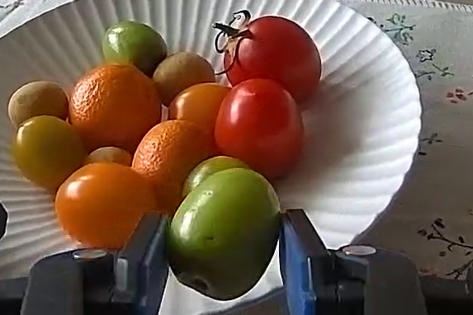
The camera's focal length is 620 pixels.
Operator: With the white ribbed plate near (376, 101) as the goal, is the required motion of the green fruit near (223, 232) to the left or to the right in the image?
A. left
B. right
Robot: B.
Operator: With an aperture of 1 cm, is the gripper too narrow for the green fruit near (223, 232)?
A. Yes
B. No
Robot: A.
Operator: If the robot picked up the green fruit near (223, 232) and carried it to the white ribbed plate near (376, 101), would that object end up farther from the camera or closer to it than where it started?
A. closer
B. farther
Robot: B.
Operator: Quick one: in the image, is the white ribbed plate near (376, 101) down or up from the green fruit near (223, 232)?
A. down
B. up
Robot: B.
